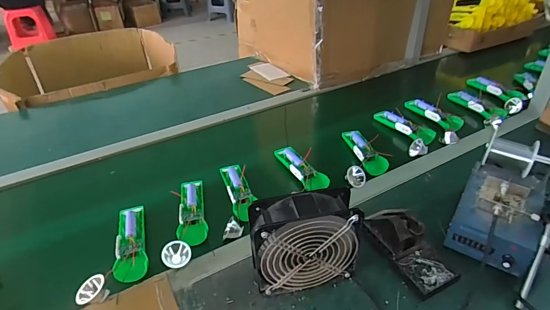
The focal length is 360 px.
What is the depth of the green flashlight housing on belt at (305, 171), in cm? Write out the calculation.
Edge pixels: (275, 150), (323, 188)
Real size ≈ 12.8 cm
Size in pixels = √((323 - 275)² + (188 - 150)²) = 61 px
Depth = focal length · real size / size in pixels = 360 · 12.8 / 61 = 75.5 cm
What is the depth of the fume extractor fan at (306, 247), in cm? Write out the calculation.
Edge pixels: (248, 216), (364, 216)
Real size ≈ 16.6 cm
Size in pixels = 364 - 248 = 116 px
Depth = focal length · real size / size in pixels = 360 · 16.6 / 116 = 51.5 cm
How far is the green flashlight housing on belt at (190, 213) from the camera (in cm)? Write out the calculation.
Edge pixels: (198, 180), (191, 246)
Real size ≈ 12.4 cm
Size in pixels = √((198 - 191)² + (246 - 180)²) = 66 px
Depth = focal length · real size / size in pixels = 360 · 12.4 / 66 = 67.6 cm
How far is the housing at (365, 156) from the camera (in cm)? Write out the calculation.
Edge pixels: (343, 132), (384, 173)
Real size ≈ 12.7 cm
Size in pixels = √((384 - 343)² + (173 - 132)²) = 58 px
Depth = focal length · real size / size in pixels = 360 · 12.7 / 58 = 78.8 cm
